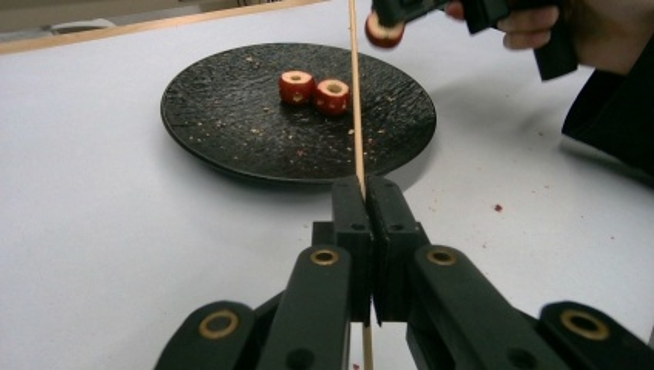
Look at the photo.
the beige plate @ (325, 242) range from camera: not in view
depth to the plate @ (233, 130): 24.0 centimeters
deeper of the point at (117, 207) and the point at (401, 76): the point at (401, 76)
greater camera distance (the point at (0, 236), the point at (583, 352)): the point at (0, 236)
